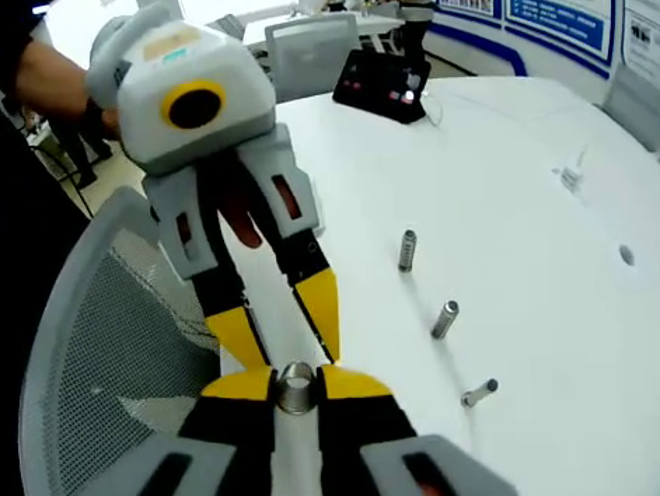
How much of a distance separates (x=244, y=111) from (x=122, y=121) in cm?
5.5

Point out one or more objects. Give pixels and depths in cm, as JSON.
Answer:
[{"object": "metal pins", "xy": [408, 250], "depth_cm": 30.4}]

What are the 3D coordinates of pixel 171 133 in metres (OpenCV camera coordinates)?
(-0.067, -0.049, 0.107)

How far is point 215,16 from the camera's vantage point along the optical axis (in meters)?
2.922

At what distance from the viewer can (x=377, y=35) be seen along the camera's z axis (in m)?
1.677

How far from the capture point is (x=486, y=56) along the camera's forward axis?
2208 mm

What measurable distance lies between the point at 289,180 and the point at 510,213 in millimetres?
363

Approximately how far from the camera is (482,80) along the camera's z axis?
0.714 m

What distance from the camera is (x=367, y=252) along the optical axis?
0.357 metres

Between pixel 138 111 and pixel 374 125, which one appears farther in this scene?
pixel 374 125

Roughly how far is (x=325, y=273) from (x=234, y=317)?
49 mm

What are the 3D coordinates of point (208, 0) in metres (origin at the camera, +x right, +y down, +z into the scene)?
(-1.574, -3.392, 2.716)

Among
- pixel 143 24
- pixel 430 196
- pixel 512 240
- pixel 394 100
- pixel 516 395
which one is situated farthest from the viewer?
pixel 394 100

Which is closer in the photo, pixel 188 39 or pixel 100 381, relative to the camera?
pixel 188 39

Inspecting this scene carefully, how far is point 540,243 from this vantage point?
33.1 cm

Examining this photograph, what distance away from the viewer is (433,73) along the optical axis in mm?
2684

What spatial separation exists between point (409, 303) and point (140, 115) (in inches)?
11.51

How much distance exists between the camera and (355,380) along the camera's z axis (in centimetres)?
9.4
